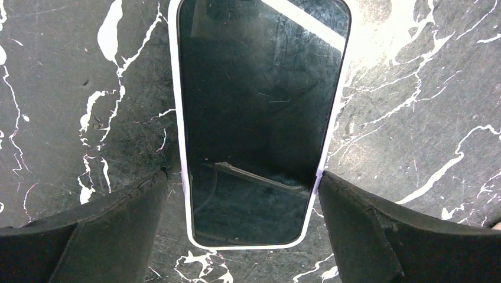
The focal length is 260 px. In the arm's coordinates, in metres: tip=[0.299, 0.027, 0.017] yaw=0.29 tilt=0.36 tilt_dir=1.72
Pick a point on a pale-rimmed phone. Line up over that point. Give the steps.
Pale-rimmed phone: at (258, 48)
Where the gripper would land: (241, 174)
Error right in the image ≈ 0.007 m
Error up in the image ≈ 0.072 m
Image right, in the arm's axes = (cos(yaw), sin(yaw)) = (cos(0.29), sin(0.29)) = (0.958, 0.286)
Image up, in the arm's axes = (-sin(yaw), cos(yaw)) = (-0.286, 0.958)
Move = error right · image right + error up · image up = 0.007 · (0.958, 0.286) + 0.072 · (-0.286, 0.958) = (-0.014, 0.071) m
Target = tip + move = (0.299, 0.027) + (-0.014, 0.071) = (0.285, 0.098) m
Distance to move = √((-0.014)² + 0.071²) = 0.072 m
Lined up before the move (within 0.02 m)? 0.072 ≥ 0.02, so no
